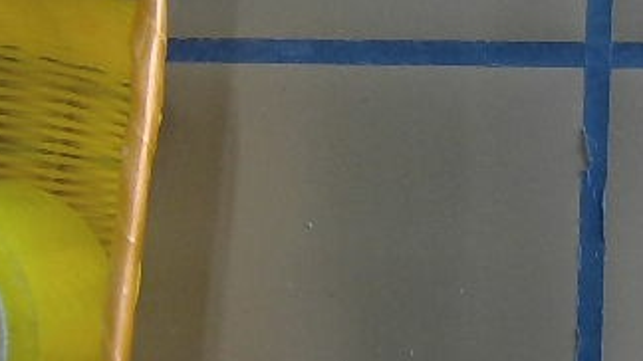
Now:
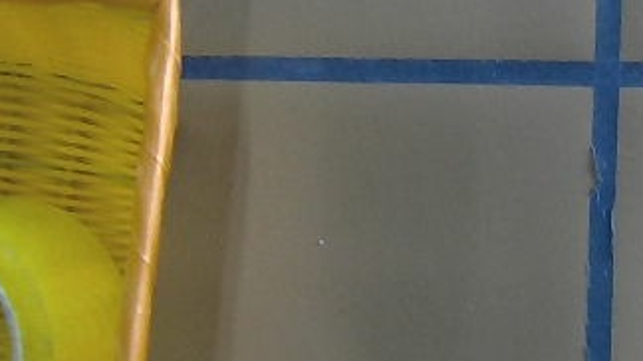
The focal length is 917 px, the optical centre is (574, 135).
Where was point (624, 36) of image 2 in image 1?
[615, 17]
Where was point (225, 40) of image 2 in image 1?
[213, 22]
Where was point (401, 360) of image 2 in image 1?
[391, 343]
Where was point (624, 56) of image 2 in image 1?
[615, 37]
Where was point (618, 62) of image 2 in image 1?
[609, 43]
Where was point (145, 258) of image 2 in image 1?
[131, 239]
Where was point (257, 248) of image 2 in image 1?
[245, 232]
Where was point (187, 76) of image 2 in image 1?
[174, 58]
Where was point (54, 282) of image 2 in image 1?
[40, 264]
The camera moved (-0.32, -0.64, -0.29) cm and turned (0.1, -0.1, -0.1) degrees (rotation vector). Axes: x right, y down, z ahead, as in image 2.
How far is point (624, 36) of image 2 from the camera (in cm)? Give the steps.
Match in image 1: (615, 17)
Lens distortion: small
With the camera's turn undone = (615, 17) rotated by (-0.1, 0.1, 0.1) degrees = (617, 19)
Disparity in y = 19 - 36 = -17 px
Pixels from centre = 19 - 135 = -116 px
Depth = (focal length × move down - pixels from centre × move ahead) / disparity = (917 × (-0.64) - (-116) × (-0.29)) / (-17) = (-586.88 - 33.64) / (-17) = -620.52 / (-17) = 36.5 cm
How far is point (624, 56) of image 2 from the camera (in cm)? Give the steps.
Match in image 1: (615, 37)
Lens distortion: small
With the camera's turn undone = (615, 37) rotated by (-0.1, 0.1, 0.1) degrees = (617, 39)
Disparity in y = 39 - 56 = -17 px
Pixels from centre = 39 - 135 = -96 px
Depth = (focal length × move down - pixels from centre × move ahead) / disparity = (917 × (-0.64) - (-96) × (-0.29)) / (-17) = (-586.88 - 27.84) / (-17) = -614.72 / (-17) = 36.2 cm
